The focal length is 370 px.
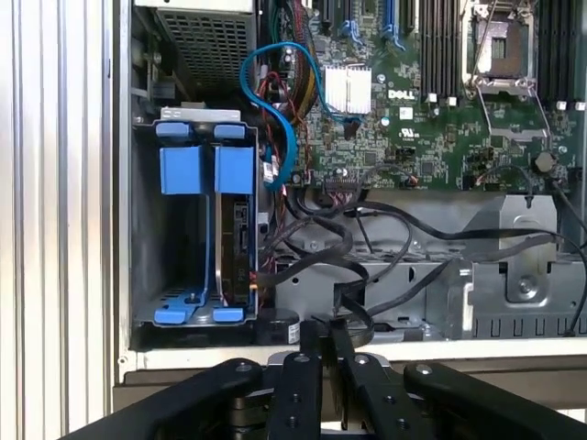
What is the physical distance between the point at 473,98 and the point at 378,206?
0.481 feet

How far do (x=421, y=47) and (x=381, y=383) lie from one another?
34.7 cm

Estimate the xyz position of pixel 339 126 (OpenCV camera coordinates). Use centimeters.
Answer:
(4.5, -9.4, 34.6)

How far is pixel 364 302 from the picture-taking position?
27.1cm

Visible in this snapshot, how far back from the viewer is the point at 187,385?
101mm

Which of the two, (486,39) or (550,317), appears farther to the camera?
(486,39)

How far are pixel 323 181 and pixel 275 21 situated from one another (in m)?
0.143

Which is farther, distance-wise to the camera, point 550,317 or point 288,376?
point 550,317

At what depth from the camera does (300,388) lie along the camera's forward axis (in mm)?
100

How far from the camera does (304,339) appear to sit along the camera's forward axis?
14.3 centimetres

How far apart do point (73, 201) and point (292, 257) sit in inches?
8.70

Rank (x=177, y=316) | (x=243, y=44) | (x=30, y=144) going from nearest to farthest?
1. (x=177, y=316)
2. (x=243, y=44)
3. (x=30, y=144)

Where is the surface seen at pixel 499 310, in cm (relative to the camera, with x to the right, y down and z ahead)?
(16.3, 6.7, 28.4)

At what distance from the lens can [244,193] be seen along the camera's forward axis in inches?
8.13

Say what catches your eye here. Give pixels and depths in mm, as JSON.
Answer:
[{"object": "disk", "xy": [239, 230], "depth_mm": 211}]

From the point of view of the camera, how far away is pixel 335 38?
0.343m

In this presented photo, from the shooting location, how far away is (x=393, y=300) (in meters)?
0.267

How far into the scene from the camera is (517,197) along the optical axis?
0.285 metres
